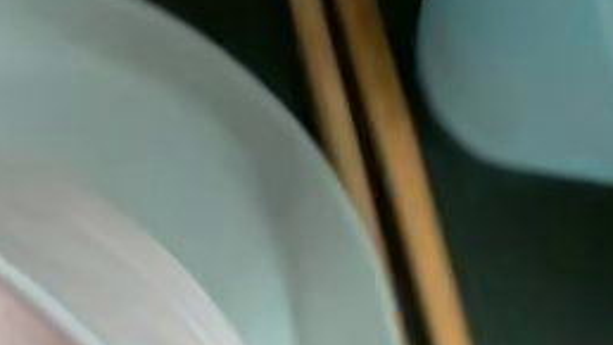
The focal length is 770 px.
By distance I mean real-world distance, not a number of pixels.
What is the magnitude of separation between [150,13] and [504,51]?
0.252 feet

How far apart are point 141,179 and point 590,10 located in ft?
0.332

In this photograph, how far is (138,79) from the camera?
17.4cm

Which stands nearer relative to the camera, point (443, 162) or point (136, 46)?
point (136, 46)

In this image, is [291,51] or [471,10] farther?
[291,51]

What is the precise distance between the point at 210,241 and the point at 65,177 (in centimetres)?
3.5

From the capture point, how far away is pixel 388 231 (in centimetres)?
18.6

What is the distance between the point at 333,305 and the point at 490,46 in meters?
0.068

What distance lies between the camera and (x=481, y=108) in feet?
0.553

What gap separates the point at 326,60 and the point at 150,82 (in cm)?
4.1

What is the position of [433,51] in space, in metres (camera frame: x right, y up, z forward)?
(0.030, 0.028, 0.186)

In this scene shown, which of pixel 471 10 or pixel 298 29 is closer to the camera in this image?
pixel 471 10

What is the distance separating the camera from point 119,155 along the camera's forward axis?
0.567 ft

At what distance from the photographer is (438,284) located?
18.5 cm

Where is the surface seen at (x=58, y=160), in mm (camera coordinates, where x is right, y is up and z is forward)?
(-54, 2, 169)

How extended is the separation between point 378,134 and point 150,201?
0.182 ft

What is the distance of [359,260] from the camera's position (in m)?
0.179

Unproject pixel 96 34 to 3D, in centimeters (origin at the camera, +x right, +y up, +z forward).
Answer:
(-4.6, 3.0, 17.1)

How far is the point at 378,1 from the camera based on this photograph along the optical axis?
19.2cm

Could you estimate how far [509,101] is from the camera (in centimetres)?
15.2

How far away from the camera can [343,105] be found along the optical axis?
184 mm
